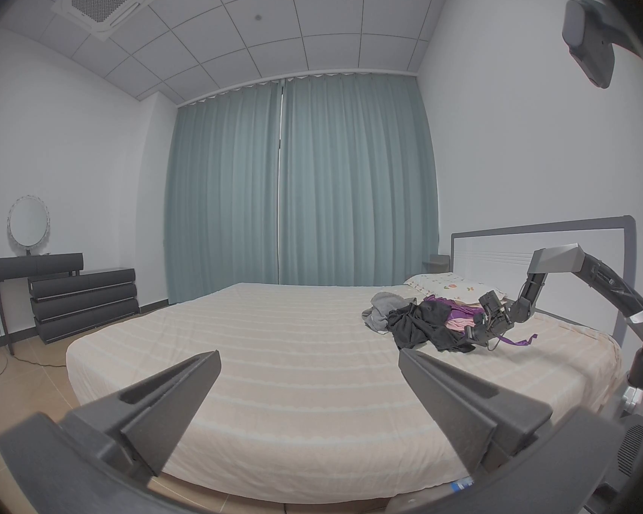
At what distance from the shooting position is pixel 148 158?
172.1 cm

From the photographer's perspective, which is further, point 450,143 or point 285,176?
point 285,176

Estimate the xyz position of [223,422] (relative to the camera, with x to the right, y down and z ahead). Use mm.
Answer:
(-185, 320, 276)

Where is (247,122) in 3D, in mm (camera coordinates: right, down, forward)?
(-868, -1630, 1958)

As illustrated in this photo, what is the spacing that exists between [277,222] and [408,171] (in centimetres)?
148.2

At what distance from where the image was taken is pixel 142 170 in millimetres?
1662

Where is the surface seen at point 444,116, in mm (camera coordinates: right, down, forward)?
(1201, -1352, 1456)

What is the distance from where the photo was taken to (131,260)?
1.669m

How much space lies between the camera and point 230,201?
2019 millimetres

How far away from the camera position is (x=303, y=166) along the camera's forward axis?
1.937 metres

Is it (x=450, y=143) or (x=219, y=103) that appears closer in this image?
(x=450, y=143)

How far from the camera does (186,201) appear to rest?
6.802ft

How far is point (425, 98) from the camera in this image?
1715 mm

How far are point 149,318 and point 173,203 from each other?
205.4cm

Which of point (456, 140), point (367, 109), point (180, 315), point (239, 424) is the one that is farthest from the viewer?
point (367, 109)

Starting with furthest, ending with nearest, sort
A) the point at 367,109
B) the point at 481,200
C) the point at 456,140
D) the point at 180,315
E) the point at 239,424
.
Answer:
1. the point at 367,109
2. the point at 456,140
3. the point at 481,200
4. the point at 180,315
5. the point at 239,424

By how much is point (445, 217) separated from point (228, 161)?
243.5 cm

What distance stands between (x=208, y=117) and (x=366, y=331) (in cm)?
299.9

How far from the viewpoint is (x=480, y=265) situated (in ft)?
3.872

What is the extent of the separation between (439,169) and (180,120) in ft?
11.222

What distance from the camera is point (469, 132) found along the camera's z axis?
3.801 ft

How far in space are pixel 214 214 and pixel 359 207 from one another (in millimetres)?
1618

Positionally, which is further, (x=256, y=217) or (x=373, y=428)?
(x=256, y=217)
